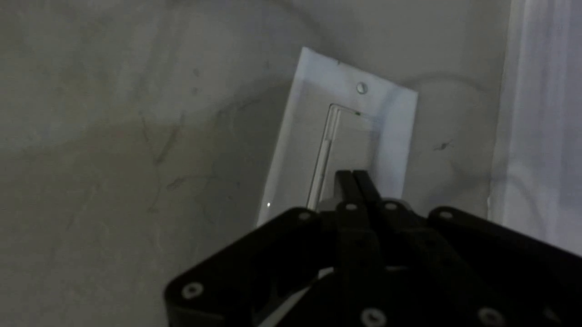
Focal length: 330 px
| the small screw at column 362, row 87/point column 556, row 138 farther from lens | Point column 556, row 138 |
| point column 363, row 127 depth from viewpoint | 19.4cm |
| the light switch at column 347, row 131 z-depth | 19.0cm |
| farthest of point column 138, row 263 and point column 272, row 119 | Point column 272, row 119 |
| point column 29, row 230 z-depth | 14.5cm |
